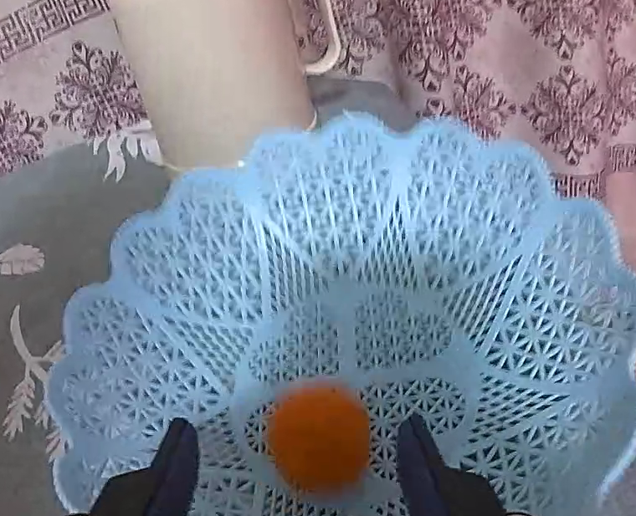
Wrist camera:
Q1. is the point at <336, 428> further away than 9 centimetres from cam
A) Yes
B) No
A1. A)

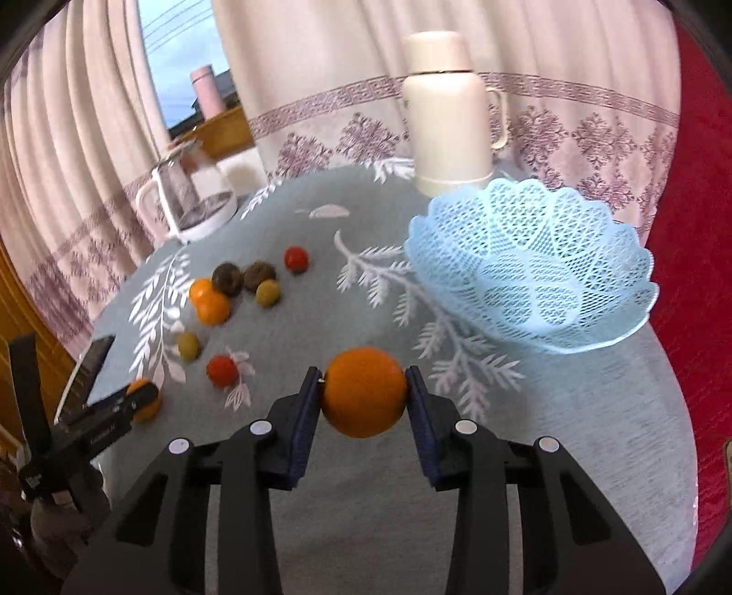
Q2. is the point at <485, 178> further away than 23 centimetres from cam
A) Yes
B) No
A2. A)

